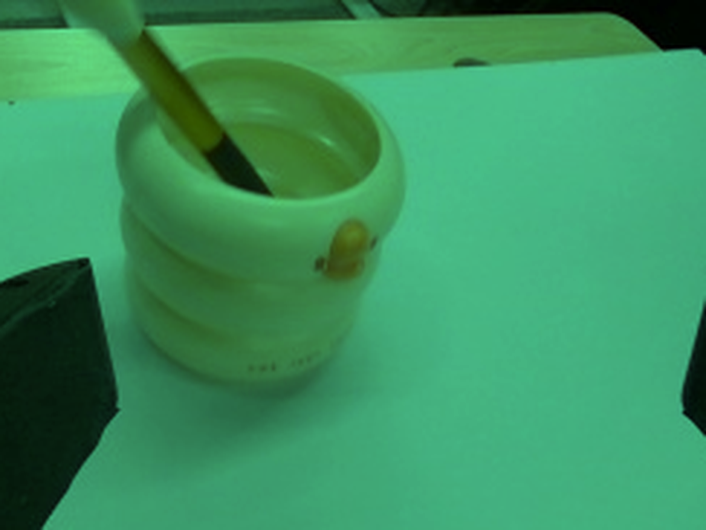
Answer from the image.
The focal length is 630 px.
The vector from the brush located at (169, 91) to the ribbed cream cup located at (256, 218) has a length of 1.7in.
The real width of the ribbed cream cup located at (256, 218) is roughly 3.7in.
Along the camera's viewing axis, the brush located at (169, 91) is 6.8in out.
